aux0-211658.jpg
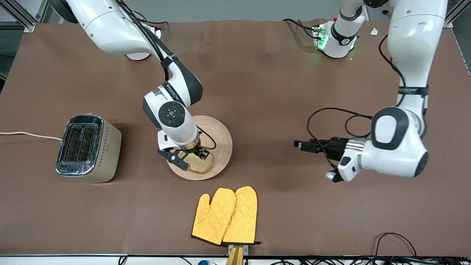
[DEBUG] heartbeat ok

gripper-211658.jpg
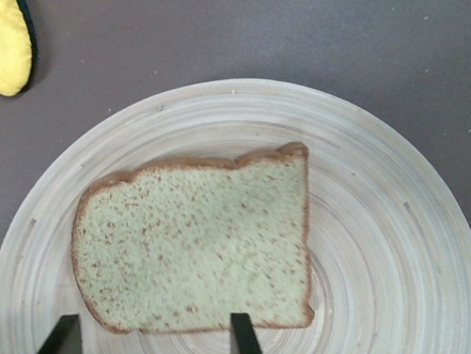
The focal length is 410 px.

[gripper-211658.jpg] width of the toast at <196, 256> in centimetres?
15 cm
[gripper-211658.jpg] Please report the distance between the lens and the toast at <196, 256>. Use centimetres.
26 cm
